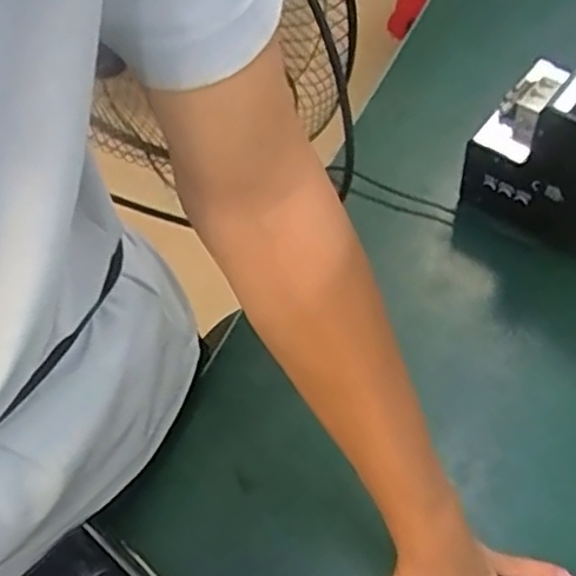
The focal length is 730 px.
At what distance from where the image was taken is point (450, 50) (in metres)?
0.942

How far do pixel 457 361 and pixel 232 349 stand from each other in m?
0.196

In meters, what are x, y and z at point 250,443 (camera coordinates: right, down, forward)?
(-0.030, 0.133, 0.608)

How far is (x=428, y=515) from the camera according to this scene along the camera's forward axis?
410mm

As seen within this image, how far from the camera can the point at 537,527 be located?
508mm

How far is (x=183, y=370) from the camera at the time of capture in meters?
0.528

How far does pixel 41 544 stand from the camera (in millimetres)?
472

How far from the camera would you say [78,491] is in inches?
18.17

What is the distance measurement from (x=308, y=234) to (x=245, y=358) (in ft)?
0.978

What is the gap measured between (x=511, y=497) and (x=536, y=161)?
0.269 m

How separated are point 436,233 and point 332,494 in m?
0.257

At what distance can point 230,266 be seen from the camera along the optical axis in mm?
383

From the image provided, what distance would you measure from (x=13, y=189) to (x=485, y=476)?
39.0cm

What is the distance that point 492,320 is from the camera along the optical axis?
61.7 centimetres

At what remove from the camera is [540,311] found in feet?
2.026

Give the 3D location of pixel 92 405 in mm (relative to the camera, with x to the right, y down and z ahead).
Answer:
(-117, 73, 449)

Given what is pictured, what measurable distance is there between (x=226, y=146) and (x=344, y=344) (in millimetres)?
119

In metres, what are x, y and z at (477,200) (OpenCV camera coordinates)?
(0.174, -0.077, 0.655)
